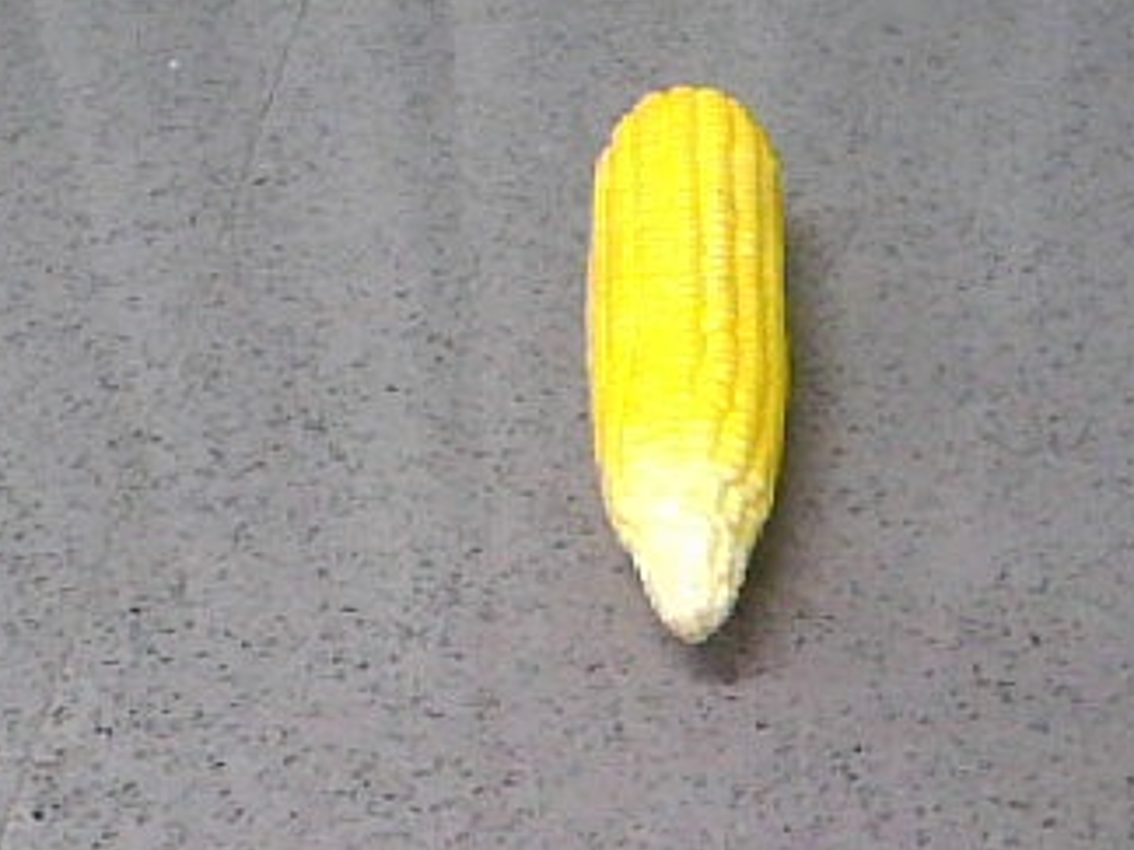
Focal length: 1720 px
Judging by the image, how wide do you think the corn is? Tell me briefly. 4.5 centimetres or so.
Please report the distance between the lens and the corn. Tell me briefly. I'd say 42.1 centimetres.
